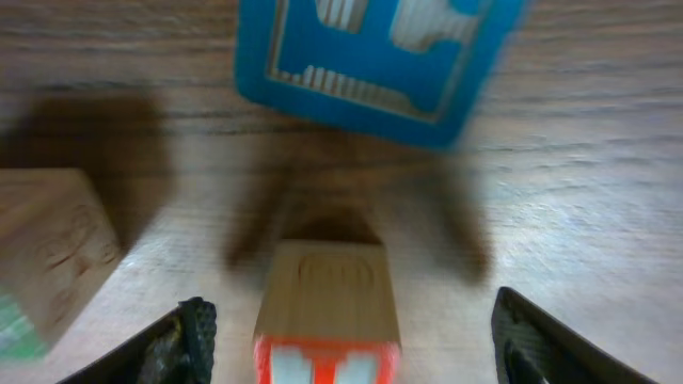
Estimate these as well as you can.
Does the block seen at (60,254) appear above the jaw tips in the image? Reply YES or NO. YES
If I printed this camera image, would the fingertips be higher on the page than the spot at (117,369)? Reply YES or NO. YES
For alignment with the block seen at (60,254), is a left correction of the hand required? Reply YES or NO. YES
